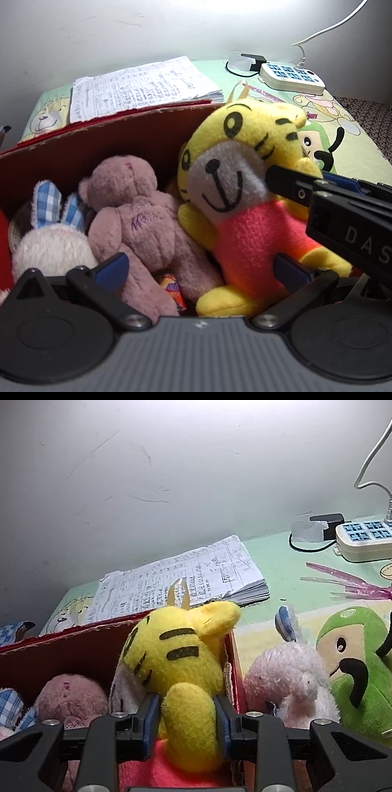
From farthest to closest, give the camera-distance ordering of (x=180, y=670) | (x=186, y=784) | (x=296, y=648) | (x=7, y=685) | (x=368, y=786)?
(x=7, y=685) > (x=296, y=648) > (x=180, y=670) > (x=186, y=784) > (x=368, y=786)

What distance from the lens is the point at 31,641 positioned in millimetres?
252

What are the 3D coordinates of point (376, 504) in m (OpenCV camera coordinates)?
(0.379, -0.201, 0.568)

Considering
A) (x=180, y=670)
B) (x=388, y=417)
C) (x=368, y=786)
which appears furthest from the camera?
(x=388, y=417)

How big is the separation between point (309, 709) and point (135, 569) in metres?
0.488

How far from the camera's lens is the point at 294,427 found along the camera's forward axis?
0.505 m

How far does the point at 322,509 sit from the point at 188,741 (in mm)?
583

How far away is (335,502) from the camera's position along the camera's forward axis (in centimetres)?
57.4

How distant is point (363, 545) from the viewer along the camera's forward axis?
434 millimetres

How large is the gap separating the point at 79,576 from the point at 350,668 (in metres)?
0.592

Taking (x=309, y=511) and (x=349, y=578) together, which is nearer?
(x=349, y=578)

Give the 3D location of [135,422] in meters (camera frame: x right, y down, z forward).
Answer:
(-0.106, -0.317, 0.503)

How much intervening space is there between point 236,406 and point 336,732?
56.1 cm

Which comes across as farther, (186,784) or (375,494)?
(375,494)

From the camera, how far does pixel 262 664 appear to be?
0.229 metres

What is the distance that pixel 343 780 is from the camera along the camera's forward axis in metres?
0.055

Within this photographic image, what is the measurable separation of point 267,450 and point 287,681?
466 millimetres

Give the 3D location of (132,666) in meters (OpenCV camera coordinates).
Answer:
(-0.030, 0.034, 0.146)

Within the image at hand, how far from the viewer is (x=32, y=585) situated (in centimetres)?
66.8

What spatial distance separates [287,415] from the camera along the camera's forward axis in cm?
49.4

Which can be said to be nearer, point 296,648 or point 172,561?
point 296,648

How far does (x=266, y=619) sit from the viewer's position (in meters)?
0.397

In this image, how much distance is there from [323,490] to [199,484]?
0.244 metres
